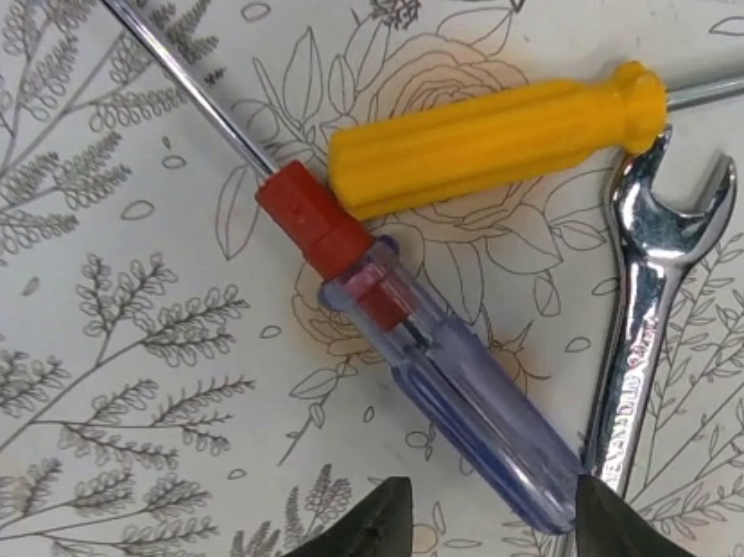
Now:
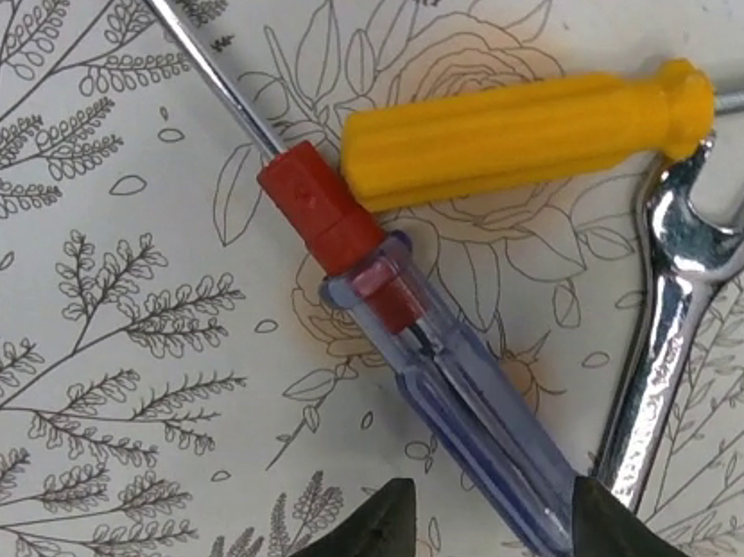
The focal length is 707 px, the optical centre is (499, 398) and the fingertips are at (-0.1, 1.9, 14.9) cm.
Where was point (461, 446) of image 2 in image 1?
[459, 433]
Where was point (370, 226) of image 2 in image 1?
[359, 233]
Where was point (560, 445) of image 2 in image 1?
[550, 427]
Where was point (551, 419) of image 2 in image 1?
[540, 403]
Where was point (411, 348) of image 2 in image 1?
[405, 343]
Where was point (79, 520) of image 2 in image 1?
[109, 523]
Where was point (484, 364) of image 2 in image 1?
[475, 356]
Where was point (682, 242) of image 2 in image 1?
[648, 229]
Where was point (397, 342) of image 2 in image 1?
[390, 339]
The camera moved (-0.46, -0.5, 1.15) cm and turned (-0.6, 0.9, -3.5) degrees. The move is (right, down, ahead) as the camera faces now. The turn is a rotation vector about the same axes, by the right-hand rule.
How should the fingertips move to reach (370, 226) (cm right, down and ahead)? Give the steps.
Match in image 1: (359, 233)
Lens distortion: small
With the camera's turn undone = (359, 233) rotated by (0.6, -0.9, 3.5) degrees = (358, 216)
Shift in x = 358 - 370 = -12 px
Pixels from centre = 358 - 499 = -141 px
Depth = (focal length * move right - pixels from centre * move ahead) / shift = (707 * (-0.46) - (-141) * 1.15) / (-12) = (-325.22 - (-162.15)) / (-12) = -163.07 / (-12) = 13.6 cm
Right of the camera = (x - centre x) * depth / focal length = (370 - 499) * 13.6 / 707 = -2.5 cm
Down from the camera = (y - centre y) * depth / focal length = (226 - 398) * 13.6 / 707 = -3.3 cm
Offset = (right, down, depth) - fingertips = (-2.5, -3.3, 13.6) - (-0.1, 1.9, 14.9) = (-2.4, -5.2, -1.3) cm
Between the fingers? no
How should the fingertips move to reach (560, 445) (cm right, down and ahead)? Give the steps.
Match in image 1: (550, 427)
Lens distortion: small
With the camera's turn undone = (550, 427) rotated by (0.6, -0.9, 3.5) degrees = (537, 422)
Shift in x = 537 - 560 = -23 px
Pixels from centre = 537 - 499 = 38 px
Depth = (focal length * move right - pixels from centre * move ahead) / shift = (707 * (-0.46) - 38 * 1.15) / (-23) = (-325.22 - 43.7) / (-23) = -368.92 / (-23) = 16.0 cm
Right of the camera = (x - centre x) * depth / focal length = (560 - 499) * 16.0 / 707 = 1.4 cm
Down from the camera = (y - centre y) * depth / focal length = (445 - 398) * 16.0 / 707 = 1.1 cm
Offset = (right, down, depth) - fingertips = (1.4, 1.1, 16.0) - (-0.1, 1.9, 14.9) = (1.5, -0.8, 1.1) cm
Between the fingers? maybe
